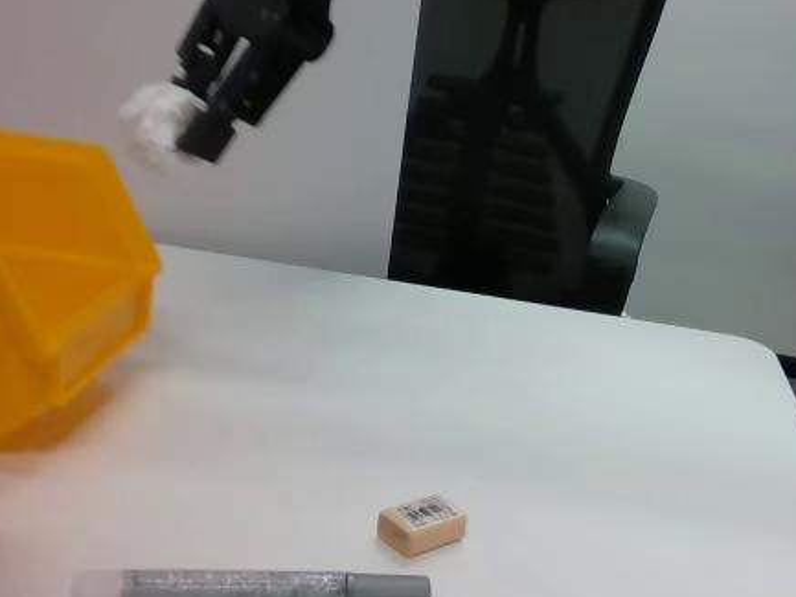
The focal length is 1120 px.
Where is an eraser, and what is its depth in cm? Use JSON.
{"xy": [418, 528], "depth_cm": 46.1}
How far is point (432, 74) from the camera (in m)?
1.791
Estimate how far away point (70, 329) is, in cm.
49.7
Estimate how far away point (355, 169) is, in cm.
85.0
